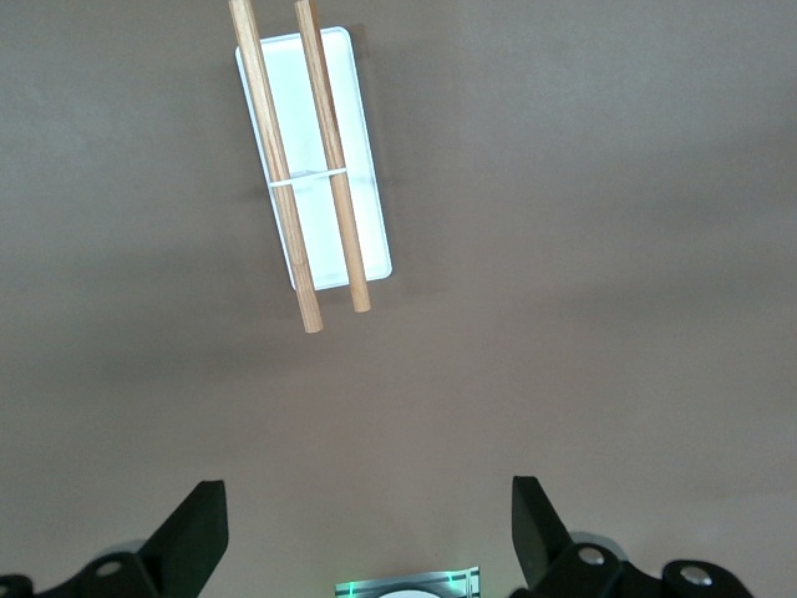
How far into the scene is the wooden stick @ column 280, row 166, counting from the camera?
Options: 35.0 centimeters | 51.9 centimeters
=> 35.0 centimeters
